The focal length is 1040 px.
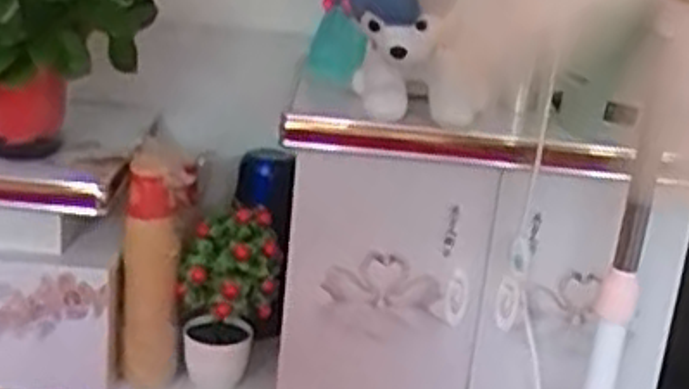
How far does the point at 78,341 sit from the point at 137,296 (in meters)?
0.111

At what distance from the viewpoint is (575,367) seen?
1.354 metres

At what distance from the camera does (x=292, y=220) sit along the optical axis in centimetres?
130.0

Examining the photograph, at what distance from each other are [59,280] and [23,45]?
323mm

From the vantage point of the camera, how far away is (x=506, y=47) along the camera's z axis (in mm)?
1262

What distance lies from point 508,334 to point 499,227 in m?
0.145

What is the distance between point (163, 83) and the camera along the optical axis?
4.771ft

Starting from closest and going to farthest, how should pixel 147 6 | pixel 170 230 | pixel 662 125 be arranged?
1. pixel 662 125
2. pixel 147 6
3. pixel 170 230

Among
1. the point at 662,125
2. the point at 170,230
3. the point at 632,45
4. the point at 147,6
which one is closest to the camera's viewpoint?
the point at 632,45

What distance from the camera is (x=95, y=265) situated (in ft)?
4.274

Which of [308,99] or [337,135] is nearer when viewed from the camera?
[337,135]

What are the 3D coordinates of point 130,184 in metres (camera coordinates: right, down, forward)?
(-0.271, -0.013, 1.331)

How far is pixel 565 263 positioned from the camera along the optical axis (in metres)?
1.257

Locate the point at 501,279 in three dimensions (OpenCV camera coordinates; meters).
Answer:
(0.194, 0.104, 1.268)

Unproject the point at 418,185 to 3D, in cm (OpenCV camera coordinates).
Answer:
(9.1, -1.1, 126.1)

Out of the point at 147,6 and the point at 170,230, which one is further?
the point at 170,230

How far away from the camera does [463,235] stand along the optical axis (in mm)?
1275

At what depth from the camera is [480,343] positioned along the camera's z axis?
4.312 ft

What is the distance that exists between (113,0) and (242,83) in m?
0.276

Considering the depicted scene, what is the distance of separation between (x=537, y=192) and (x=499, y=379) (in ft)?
0.842

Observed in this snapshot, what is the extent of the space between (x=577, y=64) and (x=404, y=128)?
0.717 feet

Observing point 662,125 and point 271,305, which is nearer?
point 662,125

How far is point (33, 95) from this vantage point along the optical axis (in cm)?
122.4
